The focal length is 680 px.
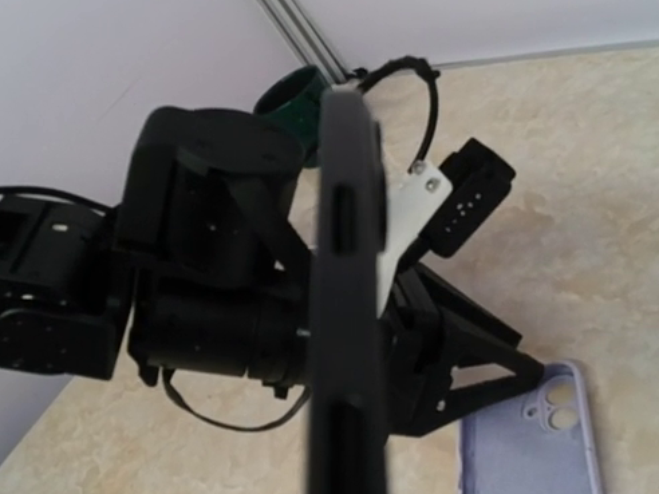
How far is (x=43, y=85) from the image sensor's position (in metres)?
0.74

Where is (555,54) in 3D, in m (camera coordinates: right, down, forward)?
(0.231, -0.199, 0.672)

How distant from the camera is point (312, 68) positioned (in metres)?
0.75

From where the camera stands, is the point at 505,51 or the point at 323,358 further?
the point at 505,51

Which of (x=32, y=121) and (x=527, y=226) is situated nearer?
(x=527, y=226)

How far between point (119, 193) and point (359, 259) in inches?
30.68

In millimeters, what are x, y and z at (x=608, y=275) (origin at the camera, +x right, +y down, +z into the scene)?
(176, 17, 412)

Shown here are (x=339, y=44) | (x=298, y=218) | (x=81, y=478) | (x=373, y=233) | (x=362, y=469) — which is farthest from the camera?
(x=339, y=44)

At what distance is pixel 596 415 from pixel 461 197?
14.6 centimetres

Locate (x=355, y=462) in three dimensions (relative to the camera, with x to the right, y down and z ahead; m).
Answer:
(0.002, 0.021, 0.063)

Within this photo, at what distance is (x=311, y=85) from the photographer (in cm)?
71.5

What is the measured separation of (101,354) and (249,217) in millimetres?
94

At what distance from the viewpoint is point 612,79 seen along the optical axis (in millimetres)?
562

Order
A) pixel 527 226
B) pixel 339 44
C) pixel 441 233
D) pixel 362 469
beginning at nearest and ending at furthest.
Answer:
pixel 362 469 → pixel 441 233 → pixel 527 226 → pixel 339 44

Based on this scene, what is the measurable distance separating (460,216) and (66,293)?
0.583ft

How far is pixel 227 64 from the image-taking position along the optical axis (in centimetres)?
89.0

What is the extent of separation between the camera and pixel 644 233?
16.48 inches

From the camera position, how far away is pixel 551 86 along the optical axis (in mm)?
611

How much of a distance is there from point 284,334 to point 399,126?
0.46 m

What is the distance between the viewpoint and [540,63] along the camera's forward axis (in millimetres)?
652

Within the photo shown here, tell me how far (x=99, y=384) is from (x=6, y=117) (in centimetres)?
31.8

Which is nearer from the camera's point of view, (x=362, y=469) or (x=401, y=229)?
(x=362, y=469)

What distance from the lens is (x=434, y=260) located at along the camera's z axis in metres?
0.53
